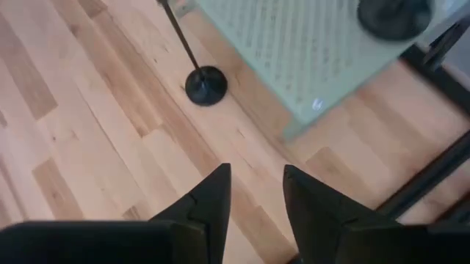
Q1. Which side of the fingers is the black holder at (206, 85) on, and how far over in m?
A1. Left 0.055 m

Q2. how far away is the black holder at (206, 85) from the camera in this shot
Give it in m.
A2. About 0.365 m

